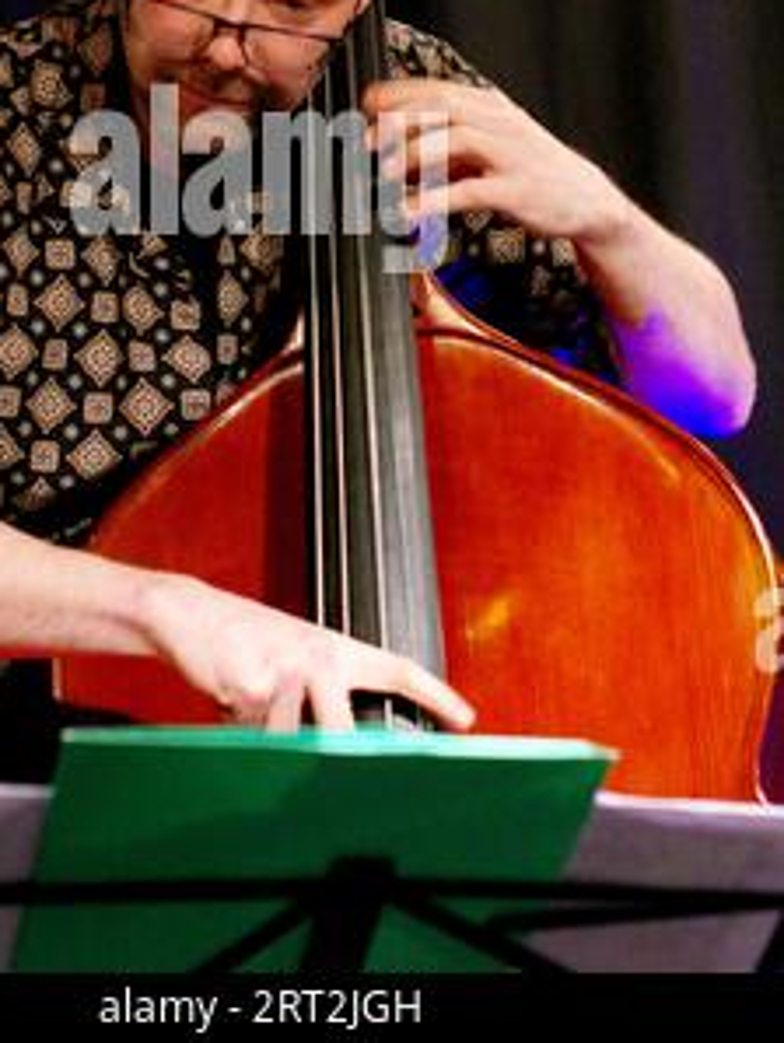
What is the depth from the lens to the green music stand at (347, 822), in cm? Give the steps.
Opposite edges: (35, 852), (574, 848)
True size across the line of sight ≈ 26.2 cm
Size in pixels = √((574 - 35)² + (852 - 848)²) = 539 px
Focal length ≈ 6020 px
Distance from the camera = focal length × true size / size in pixels = 6020 × 26.2 / 539 = 292.6 cm
